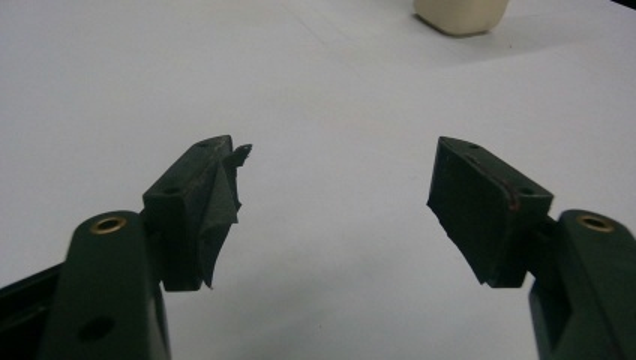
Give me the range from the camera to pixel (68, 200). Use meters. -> 0.162 m
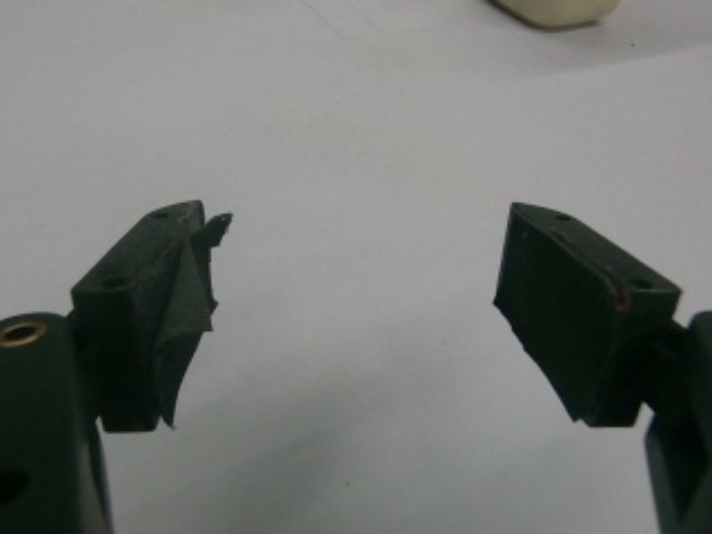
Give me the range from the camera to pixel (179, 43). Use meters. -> 0.269 m
